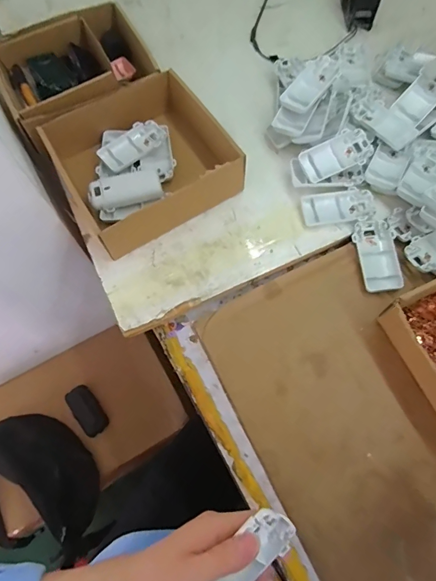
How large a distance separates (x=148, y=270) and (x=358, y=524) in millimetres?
363

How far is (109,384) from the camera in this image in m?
0.832

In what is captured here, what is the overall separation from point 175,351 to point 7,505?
0.577m

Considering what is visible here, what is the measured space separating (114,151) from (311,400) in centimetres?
41.1

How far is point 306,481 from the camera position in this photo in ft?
1.362

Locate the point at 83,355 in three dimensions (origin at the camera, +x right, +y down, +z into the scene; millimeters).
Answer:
(-291, 142, 853)

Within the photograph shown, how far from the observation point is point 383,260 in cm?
49.3

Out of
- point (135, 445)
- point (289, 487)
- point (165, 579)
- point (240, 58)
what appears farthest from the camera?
point (135, 445)

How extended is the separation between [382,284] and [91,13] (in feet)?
1.877

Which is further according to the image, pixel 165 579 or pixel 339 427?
pixel 339 427

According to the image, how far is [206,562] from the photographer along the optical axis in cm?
30.5

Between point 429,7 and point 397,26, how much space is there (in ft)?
0.292

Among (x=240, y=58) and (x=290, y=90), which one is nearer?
(x=290, y=90)

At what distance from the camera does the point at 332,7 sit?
26.04 inches

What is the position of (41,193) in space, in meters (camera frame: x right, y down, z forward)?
(-0.232, -0.127, 0.518)

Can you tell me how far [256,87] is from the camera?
1.989 ft

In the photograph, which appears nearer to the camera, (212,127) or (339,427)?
(339,427)

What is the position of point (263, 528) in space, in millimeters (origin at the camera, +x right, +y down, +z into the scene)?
(39, 205, 340)

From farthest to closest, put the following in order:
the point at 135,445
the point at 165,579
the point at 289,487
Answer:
the point at 135,445
the point at 289,487
the point at 165,579

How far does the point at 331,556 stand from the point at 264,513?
0.131 metres

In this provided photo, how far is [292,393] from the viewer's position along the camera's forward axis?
0.449 m

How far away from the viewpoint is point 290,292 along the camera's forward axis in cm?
49.8

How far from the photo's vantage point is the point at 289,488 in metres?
0.416
